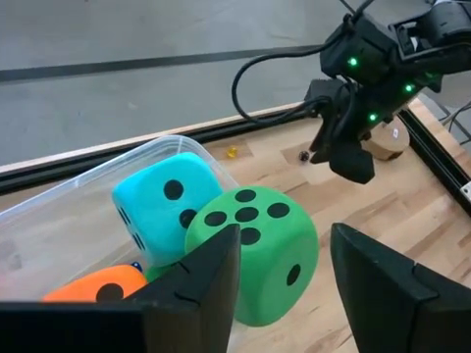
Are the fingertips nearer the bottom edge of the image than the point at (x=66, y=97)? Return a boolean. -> true
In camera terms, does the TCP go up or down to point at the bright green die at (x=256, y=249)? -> down
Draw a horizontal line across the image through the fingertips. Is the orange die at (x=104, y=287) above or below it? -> below
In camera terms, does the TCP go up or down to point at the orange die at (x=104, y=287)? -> down
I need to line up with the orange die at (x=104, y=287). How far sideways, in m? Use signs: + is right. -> -0.118
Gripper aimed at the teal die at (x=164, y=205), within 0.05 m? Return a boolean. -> false
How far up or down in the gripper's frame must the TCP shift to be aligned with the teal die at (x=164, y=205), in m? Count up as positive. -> -0.053
